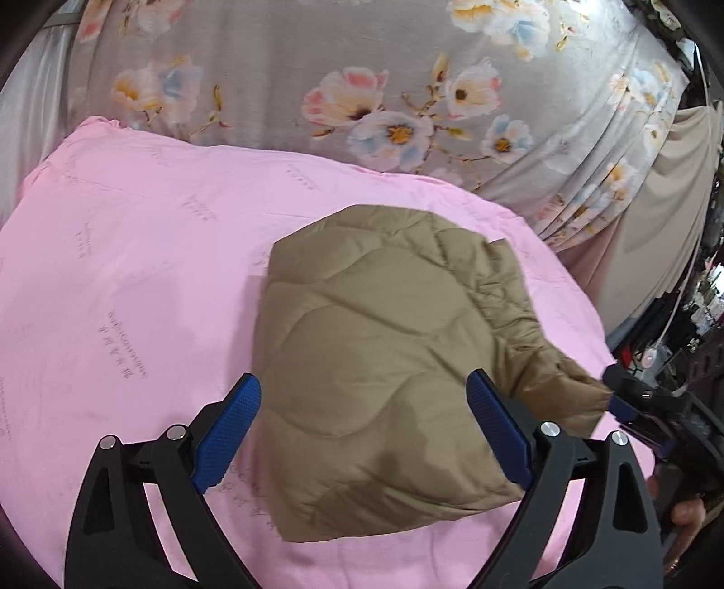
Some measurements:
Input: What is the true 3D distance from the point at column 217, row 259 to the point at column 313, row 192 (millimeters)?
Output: 262
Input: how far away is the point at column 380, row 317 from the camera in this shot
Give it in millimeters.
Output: 198
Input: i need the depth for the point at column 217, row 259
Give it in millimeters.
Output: 350
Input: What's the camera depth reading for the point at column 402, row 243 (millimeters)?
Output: 253
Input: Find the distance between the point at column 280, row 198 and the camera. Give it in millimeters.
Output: 488
